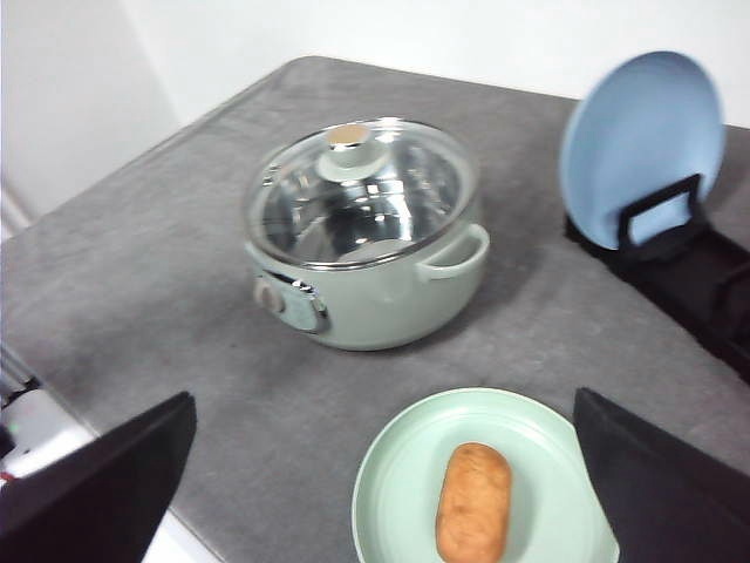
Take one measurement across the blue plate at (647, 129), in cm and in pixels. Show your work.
True size ≈ 19.3 cm
Edge pixels: (562, 188), (718, 100)
Size in the image = √((718 − 562)² + (188 − 100)²) = 179 px
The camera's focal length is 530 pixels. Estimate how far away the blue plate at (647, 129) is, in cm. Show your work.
Depth = focal length × true size ÷ size in the image = 530 × 19.3 ÷ 179 = 57.1 cm
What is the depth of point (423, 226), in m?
0.627
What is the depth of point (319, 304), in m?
0.482
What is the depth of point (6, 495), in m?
0.074
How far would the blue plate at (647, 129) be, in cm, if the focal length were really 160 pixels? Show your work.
Depth = focal length × true size ÷ size in the image = 160 × 19.3 ÷ 179 = 17.3 cm
